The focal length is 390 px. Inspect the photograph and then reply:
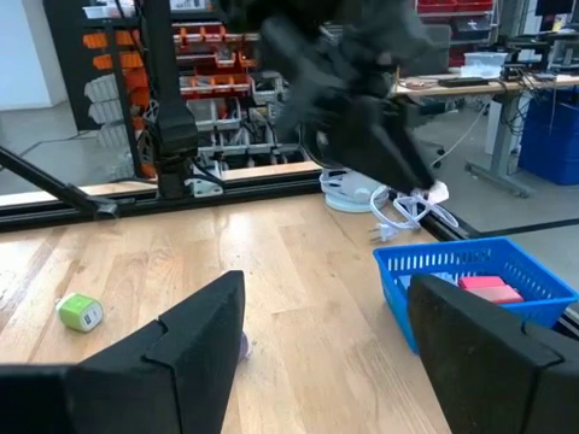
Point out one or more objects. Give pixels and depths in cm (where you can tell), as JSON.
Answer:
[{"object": "blue bin", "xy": [472, 283]}, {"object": "small green block", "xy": [80, 315], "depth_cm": 39.2}]

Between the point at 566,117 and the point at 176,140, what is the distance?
2913 mm

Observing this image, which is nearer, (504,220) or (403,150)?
(403,150)

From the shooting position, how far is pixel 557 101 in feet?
8.770

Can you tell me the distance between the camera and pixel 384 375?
13.40 inches

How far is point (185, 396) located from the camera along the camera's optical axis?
2.49 inches

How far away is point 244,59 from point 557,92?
220.3 cm

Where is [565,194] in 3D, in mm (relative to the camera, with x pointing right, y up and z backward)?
(1870, 152, -2649)

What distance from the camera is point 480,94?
233.2cm

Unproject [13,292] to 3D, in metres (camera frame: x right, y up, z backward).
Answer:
(-0.338, -0.092, -0.471)

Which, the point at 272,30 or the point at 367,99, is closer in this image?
the point at 367,99

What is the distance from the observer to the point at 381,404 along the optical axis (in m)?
0.315

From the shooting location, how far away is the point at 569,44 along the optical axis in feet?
17.627

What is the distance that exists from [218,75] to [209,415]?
230.8cm

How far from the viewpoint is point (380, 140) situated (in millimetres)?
307

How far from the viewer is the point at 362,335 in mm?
385

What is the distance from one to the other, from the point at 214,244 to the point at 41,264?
0.774 feet

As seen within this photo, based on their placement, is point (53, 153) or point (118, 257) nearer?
point (118, 257)
